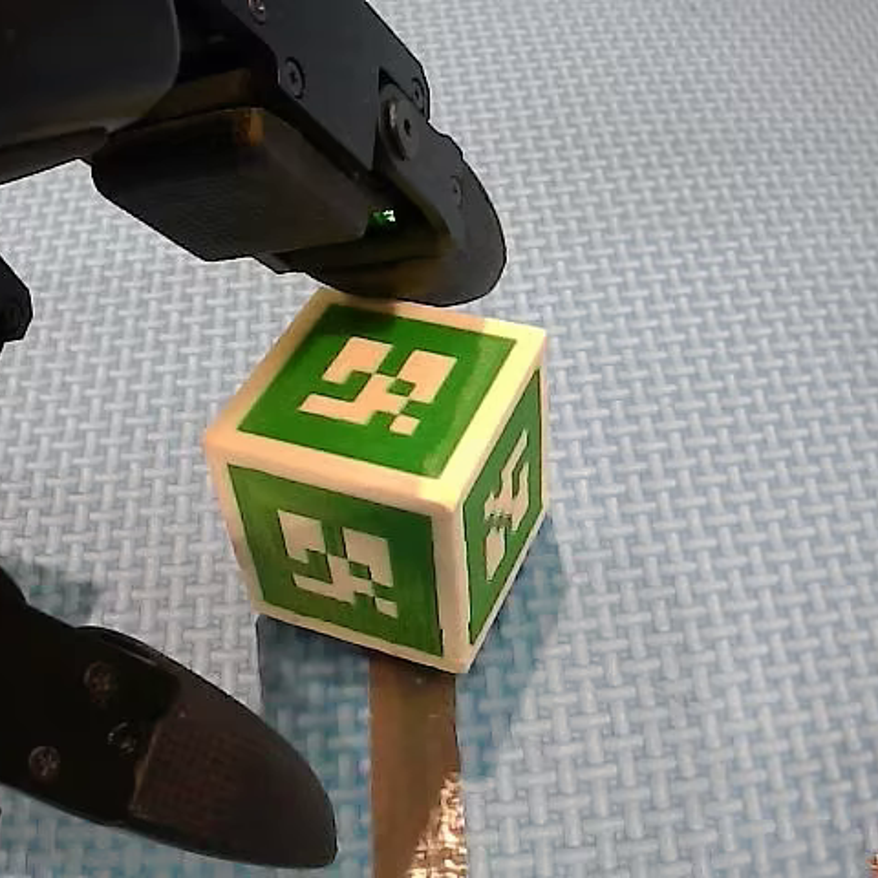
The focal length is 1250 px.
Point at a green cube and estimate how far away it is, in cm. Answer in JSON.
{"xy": [375, 456], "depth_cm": 13.3}
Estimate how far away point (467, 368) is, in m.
0.141
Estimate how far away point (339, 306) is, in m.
0.153
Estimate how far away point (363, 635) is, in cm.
15.4
